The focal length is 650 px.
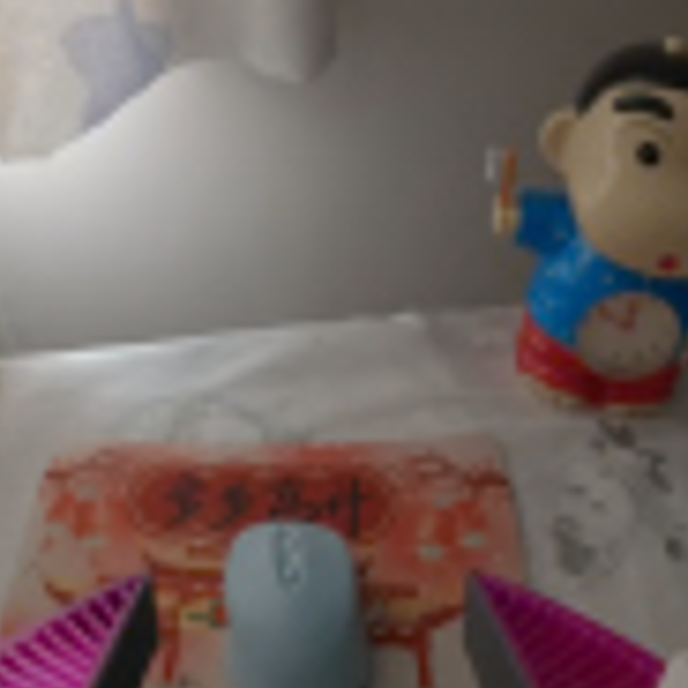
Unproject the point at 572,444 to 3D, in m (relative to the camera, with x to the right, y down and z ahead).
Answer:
(0.137, 0.060, 0.374)

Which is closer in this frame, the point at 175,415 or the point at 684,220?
the point at 684,220

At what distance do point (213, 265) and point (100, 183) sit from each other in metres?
0.149

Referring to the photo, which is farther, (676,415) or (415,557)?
(676,415)

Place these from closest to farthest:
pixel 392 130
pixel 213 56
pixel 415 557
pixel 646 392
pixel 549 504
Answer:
pixel 415 557, pixel 549 504, pixel 646 392, pixel 213 56, pixel 392 130

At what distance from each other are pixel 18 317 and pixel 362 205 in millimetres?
405

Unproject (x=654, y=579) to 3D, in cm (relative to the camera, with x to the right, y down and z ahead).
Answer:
(16.6, 12.5, 30.4)

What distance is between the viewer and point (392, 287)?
0.729 meters

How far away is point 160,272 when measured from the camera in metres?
0.672

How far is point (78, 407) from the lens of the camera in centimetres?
38.4

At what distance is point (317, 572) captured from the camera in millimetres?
275

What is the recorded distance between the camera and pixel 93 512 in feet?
1.074

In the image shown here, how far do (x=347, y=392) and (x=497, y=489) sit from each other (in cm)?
11.0

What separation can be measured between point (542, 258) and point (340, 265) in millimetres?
344

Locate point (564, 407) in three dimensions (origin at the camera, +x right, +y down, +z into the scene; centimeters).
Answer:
(14.0, 4.0, 39.7)

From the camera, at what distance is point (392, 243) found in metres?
0.689

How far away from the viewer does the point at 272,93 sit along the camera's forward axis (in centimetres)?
56.0

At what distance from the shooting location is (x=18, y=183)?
57.5 centimetres

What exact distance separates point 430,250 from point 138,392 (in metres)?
0.398

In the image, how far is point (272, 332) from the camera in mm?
441

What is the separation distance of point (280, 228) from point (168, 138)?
0.148m

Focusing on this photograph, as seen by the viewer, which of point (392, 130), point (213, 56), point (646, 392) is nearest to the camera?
point (646, 392)
